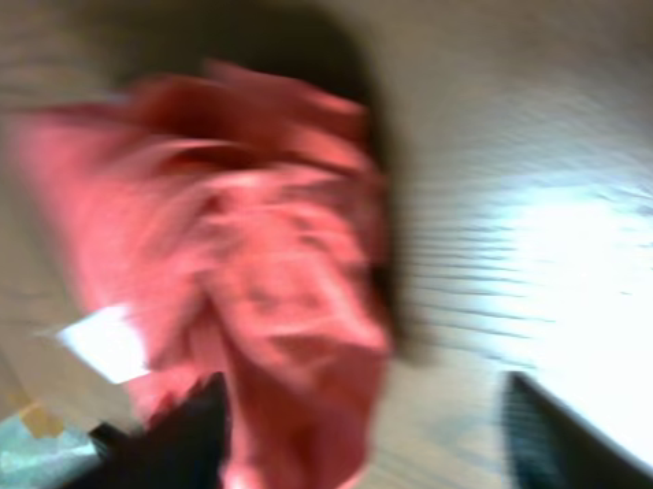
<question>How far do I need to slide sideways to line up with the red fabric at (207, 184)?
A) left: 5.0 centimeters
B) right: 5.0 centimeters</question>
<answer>A</answer>
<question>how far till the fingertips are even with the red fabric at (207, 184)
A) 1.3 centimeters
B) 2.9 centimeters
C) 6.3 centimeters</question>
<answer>C</answer>
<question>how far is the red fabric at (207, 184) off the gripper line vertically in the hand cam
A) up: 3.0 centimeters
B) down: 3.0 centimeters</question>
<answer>A</answer>
